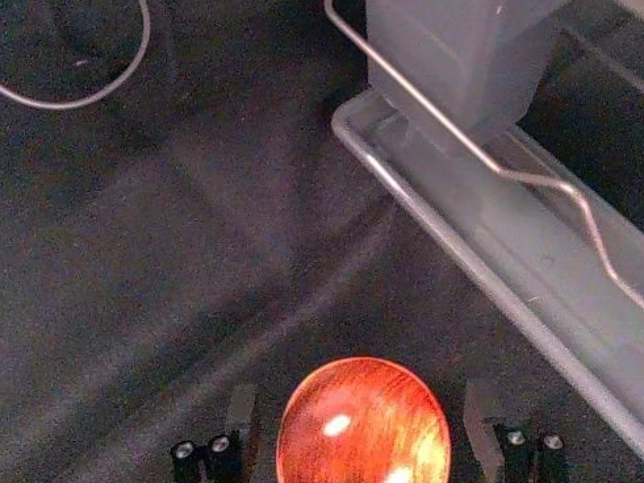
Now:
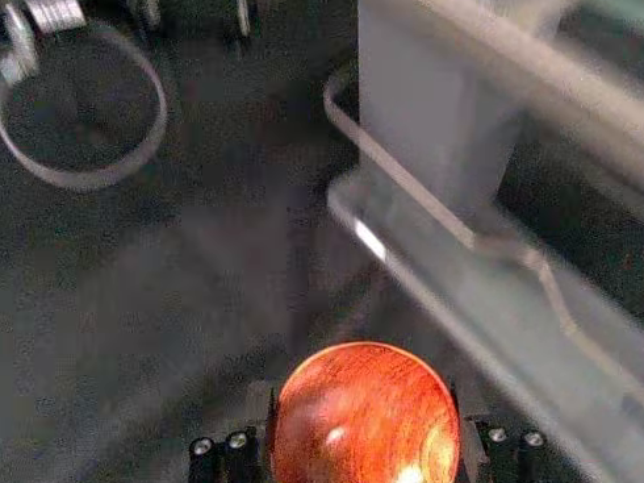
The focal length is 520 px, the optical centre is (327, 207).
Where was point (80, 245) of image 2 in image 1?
[64, 177]
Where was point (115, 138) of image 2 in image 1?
[95, 56]
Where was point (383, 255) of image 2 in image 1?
[393, 188]
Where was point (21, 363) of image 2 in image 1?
[8, 303]
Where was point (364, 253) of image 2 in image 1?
[373, 186]
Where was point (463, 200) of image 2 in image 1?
[487, 124]
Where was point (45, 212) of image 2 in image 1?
[26, 141]
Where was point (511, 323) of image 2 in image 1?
[537, 262]
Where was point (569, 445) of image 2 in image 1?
[596, 395]
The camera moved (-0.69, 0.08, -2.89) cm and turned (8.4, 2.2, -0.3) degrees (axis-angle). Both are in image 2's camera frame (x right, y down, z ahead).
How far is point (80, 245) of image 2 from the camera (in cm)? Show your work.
In image 1: (64, 177)
Lens distortion: small
With the camera's turn undone = (64, 177) rotated by (-8.4, -2.2, 0.3) degrees = (38, 252)
Shift in x = 38 - 80 = -42 px
Pixels from centre = 38 - 327 = -289 px
Depth = (focal length * move right - pixels from centre * move ahead) / shift = (520 * (-0.69) - (-289) * (-2.89)) / (-42) = (-358.8 - 835.21) / (-42) = -1194.01 / (-42) = 28.4 cm
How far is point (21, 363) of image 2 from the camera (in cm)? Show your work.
In image 1: (8, 303)
Lens distortion: small
With the camera's turn undone = (8, 303) rotated by (-8.4, -2.2, 0.3) degrees = (-34, 386)
Shift in x = -34 - 21 = -55 px
Pixels from centre = -34 - 327 = -361 px
Depth = (focal length * move right - pixels from centre * move ahead) / shift = (520 * (-0.69) - (-361) * (-2.89)) / (-55) = (-358.8 - 1043.29) / (-55) = -1402.09 / (-55) = 25.5 cm
